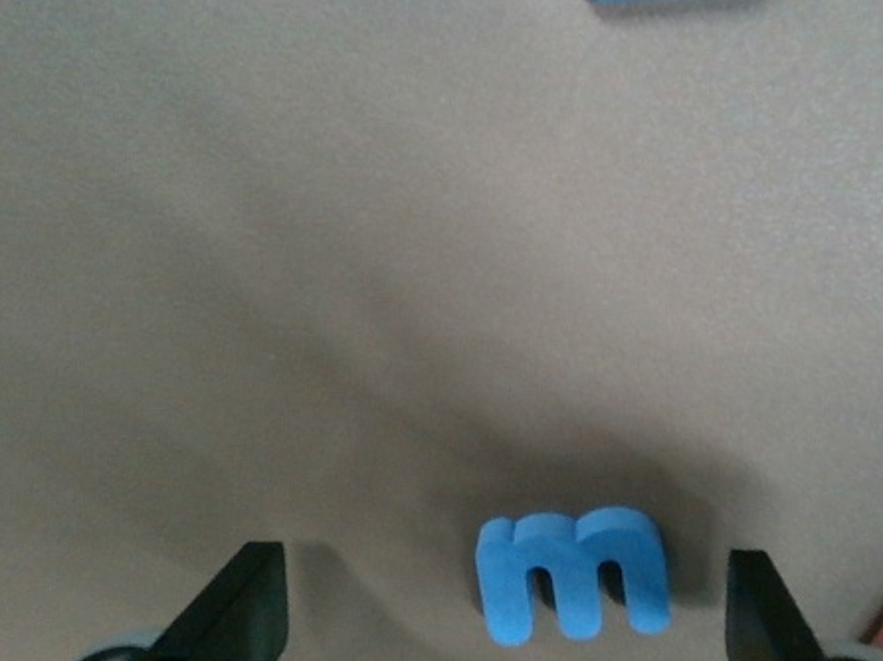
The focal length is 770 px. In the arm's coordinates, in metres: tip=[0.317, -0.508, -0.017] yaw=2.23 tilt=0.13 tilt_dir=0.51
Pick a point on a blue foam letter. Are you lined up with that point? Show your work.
Blue foam letter: pixel (571, 547)
Going straight down, the gripper lands at: (508, 587)
Offset right in the picture ≈ 0.014 m
Offset up in the picture ≈ 0.018 m
Picture right, in the arm's axes = (cos(yaw), sin(yaw)) = (cos(2.23), sin(2.23)) = (-0.612, 0.790)
Picture up, in the arm's axes = (-sin(yaw), cos(yaw)) = (-0.790, -0.612)
Move = offset right * picture right + offset up * picture up = 0.014 * (-0.612, 0.790) + 0.018 * (-0.790, -0.612) = (-0.023, 0.000) m
New position = tip + move = (0.317, -0.508) + (-0.023, 0.000) = (0.294, -0.508) m
Distance to move = sqrt((-0.023)^2 + 0.000^2) = 0.023 m
Lined up (within 0.02 m)? 0.023 >= 0.02, so no
